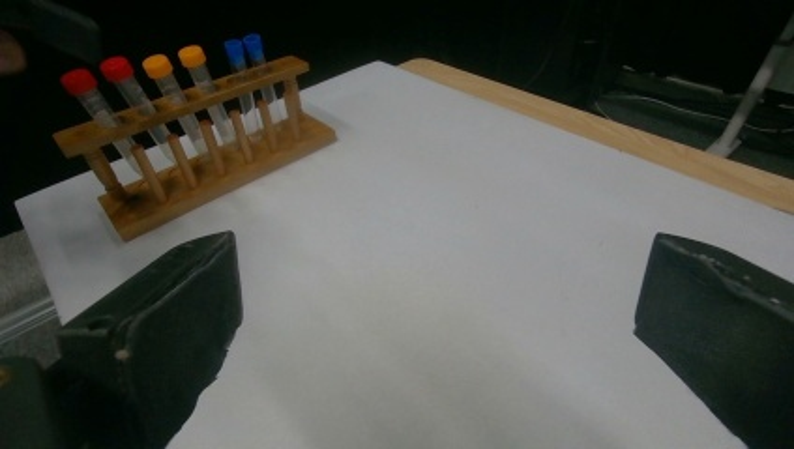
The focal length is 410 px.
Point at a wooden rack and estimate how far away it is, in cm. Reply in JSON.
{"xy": [145, 202], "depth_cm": 38.2}
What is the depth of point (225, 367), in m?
0.27
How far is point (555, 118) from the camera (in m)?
0.53
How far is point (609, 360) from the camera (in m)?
0.26
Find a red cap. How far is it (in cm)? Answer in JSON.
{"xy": [77, 81], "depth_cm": 31.6}
